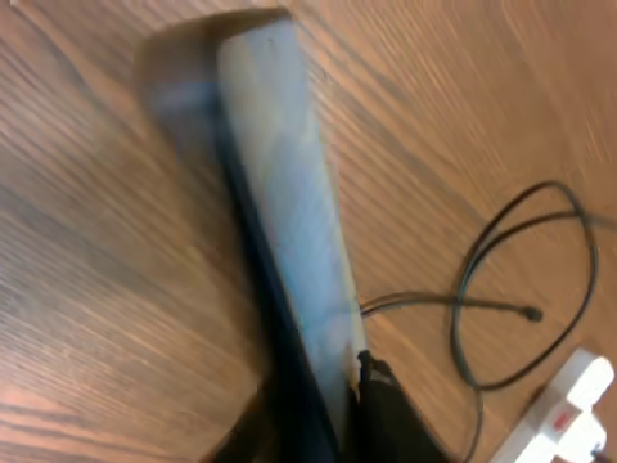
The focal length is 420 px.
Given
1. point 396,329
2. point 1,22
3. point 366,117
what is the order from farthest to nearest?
point 396,329 → point 366,117 → point 1,22

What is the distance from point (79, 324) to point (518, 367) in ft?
1.260

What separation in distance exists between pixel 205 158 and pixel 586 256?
0.374m

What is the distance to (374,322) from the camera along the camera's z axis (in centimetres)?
31.8

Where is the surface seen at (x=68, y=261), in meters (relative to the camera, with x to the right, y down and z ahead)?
(-0.127, 0.016, 0.231)

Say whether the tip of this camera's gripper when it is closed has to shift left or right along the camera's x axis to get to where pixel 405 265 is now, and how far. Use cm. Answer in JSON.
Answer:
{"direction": "right", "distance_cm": 6.8}

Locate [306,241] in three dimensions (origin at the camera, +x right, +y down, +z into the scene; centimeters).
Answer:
(-0.1, 0.6, 27.9)

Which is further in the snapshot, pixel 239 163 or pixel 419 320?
pixel 419 320

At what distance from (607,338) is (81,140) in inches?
21.17

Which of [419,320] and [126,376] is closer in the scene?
[126,376]

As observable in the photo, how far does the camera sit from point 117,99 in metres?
0.217

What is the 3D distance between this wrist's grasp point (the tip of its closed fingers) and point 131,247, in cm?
18.0

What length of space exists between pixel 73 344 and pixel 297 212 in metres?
0.148

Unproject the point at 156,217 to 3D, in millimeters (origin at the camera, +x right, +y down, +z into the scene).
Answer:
(-84, -8, 240)

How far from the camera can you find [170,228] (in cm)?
24.4

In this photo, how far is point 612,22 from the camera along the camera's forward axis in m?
0.320

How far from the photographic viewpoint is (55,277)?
0.757ft

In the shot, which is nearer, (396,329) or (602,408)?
(396,329)

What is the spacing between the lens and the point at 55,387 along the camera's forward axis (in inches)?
9.75

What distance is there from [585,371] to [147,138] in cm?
45.9

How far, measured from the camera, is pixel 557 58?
1.017ft

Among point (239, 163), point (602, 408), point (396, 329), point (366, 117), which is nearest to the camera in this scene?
point (239, 163)

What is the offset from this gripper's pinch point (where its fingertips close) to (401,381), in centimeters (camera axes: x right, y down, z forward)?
(7.3, 9.3, 25.2)

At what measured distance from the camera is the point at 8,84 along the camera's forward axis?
200 mm

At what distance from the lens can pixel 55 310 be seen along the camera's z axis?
0.236m

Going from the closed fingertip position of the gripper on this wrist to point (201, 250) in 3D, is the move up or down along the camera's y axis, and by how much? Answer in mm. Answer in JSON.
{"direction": "up", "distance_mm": 23}

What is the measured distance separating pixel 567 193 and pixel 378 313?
0.680 feet
